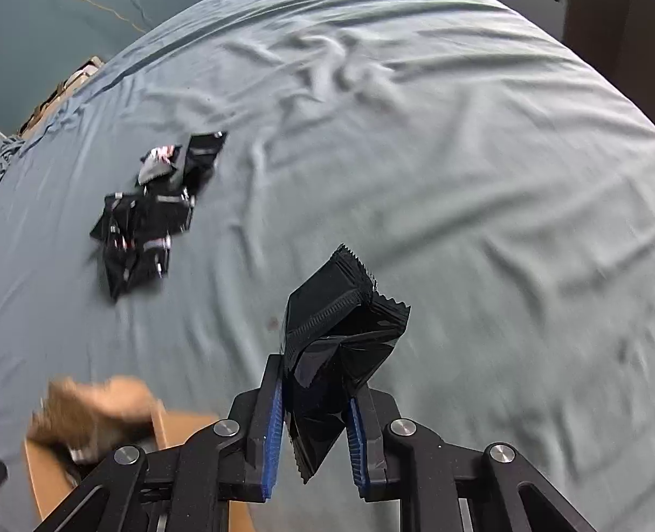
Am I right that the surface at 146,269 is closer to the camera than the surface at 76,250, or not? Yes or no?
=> Yes
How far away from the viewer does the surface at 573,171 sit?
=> 8.7 inches
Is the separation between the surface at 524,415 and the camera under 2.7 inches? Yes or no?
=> No
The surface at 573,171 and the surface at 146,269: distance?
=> 15.3 inches
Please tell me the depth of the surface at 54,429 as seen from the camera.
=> 6.3 inches
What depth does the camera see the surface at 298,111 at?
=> 12.8 inches
